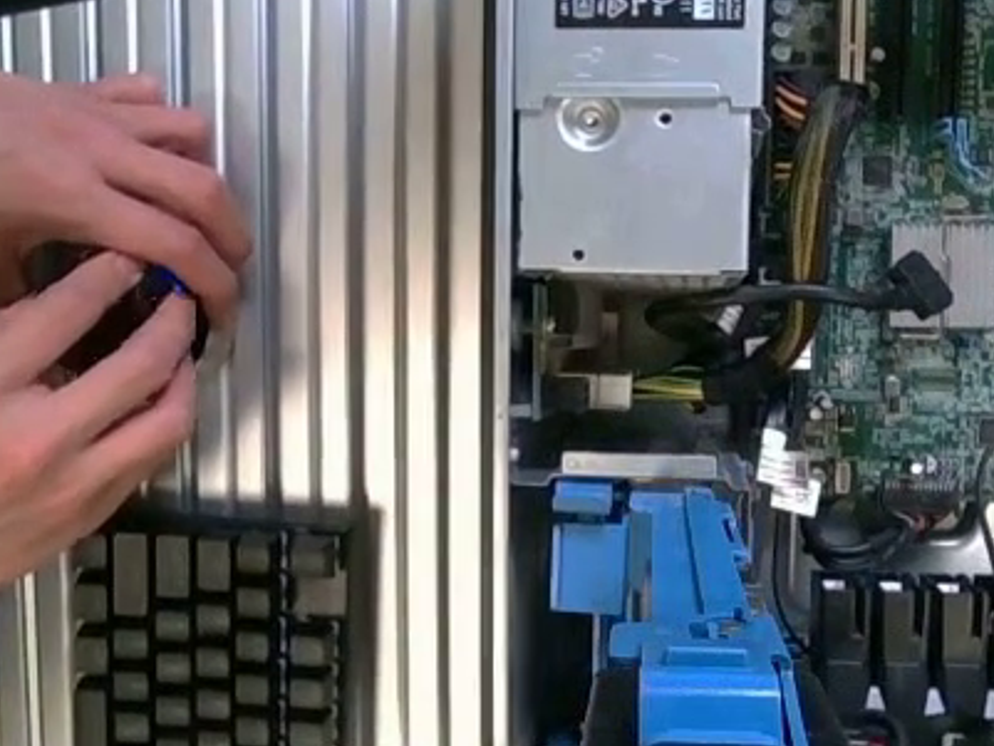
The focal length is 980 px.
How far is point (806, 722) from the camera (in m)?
0.125
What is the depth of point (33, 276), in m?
0.406
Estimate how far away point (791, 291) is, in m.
0.323
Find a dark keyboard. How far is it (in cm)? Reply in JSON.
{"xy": [211, 630], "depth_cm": 41.9}
